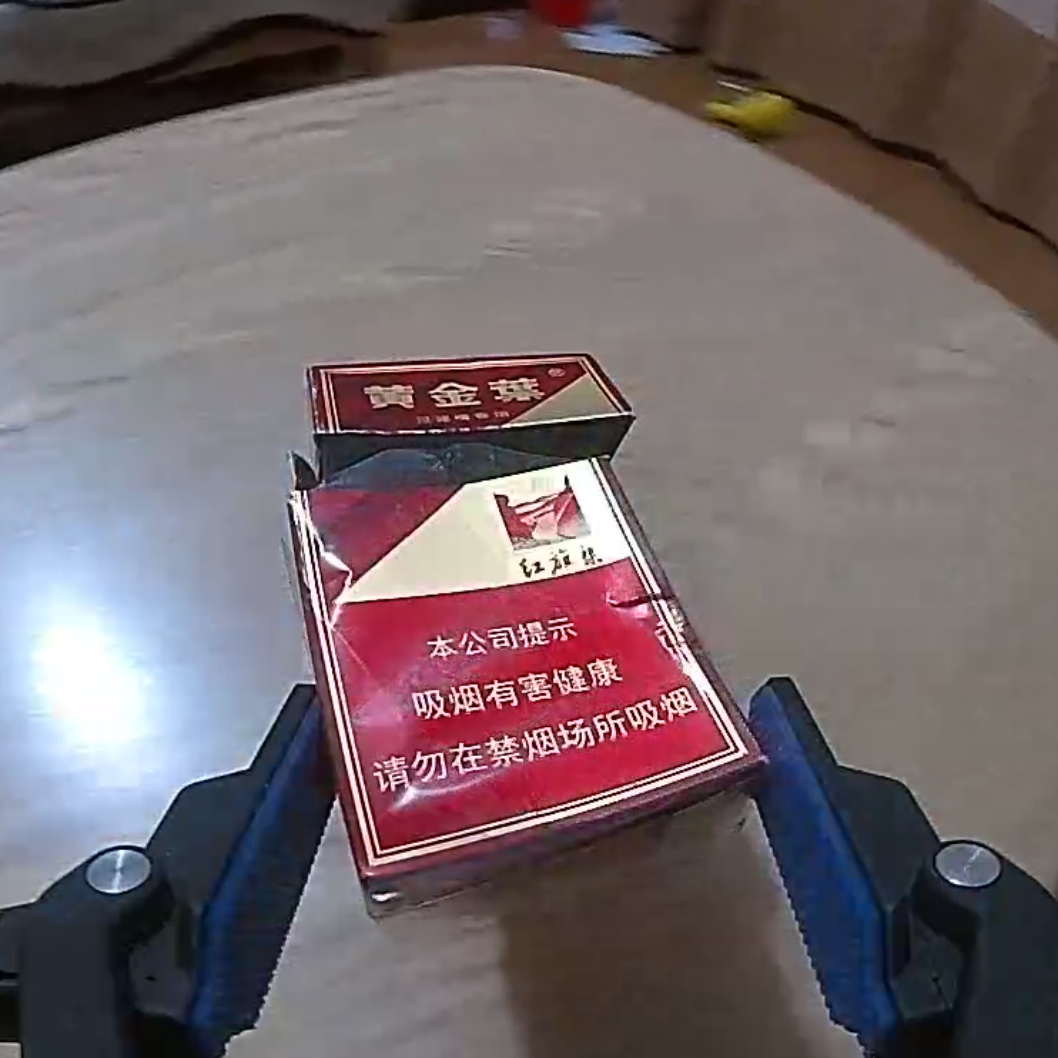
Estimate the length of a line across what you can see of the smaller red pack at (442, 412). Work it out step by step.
Physical size ≈ 5.4 cm
Endpoints: (312, 423), (623, 398)
Apparent size = √((623 − 312)² + (423 − 398)²) = 312 px
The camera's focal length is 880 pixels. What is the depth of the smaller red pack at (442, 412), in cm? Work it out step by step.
Distance from the camera = focal length × physical size ÷ apparent size = 880 × 5.4 ÷ 312 = 15.2 cm
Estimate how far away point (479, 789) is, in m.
0.103
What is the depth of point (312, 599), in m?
0.120
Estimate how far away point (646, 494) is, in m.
0.275
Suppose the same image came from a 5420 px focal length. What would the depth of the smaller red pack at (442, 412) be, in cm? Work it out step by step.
Distance from the camera = focal length × physical size ÷ apparent size = 5420 × 5.4 ÷ 312 = 93.8 cm
